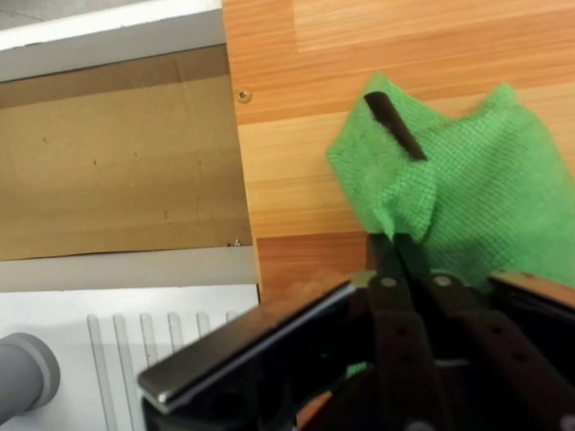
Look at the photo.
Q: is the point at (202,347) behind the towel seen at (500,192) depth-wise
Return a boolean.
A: false
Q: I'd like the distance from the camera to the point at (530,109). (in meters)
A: 0.191 m
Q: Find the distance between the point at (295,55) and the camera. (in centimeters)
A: 22.1 cm
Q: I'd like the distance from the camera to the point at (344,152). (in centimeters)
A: 20.5 cm
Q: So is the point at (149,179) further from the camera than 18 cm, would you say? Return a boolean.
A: true
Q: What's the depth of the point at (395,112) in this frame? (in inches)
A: 7.5 in
